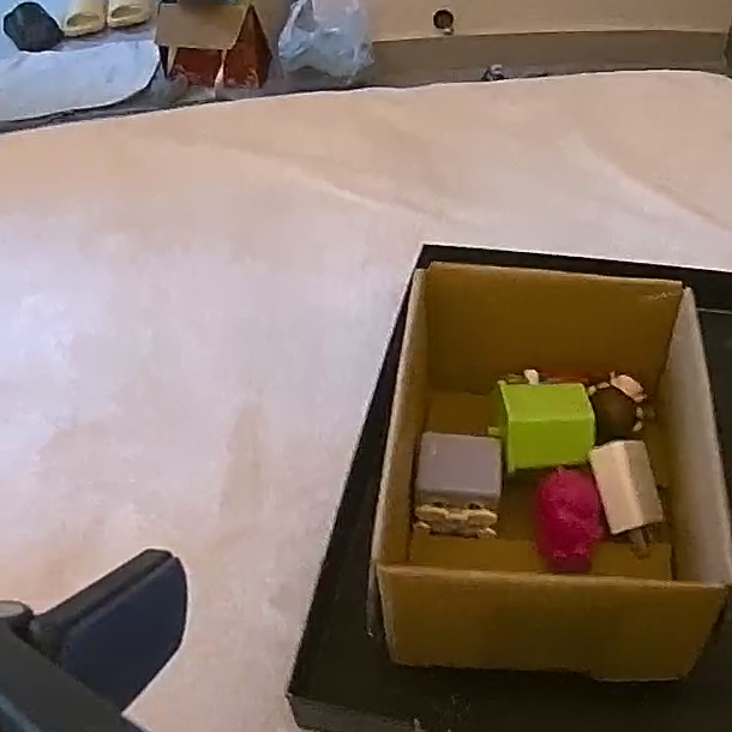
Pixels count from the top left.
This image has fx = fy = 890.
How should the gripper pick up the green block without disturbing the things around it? Come down from above, grip it gently by two opposite sides, and lift it straight up.
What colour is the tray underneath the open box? Black
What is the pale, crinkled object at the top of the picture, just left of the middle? A plastic bag
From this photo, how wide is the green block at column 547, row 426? 53 millimetres.
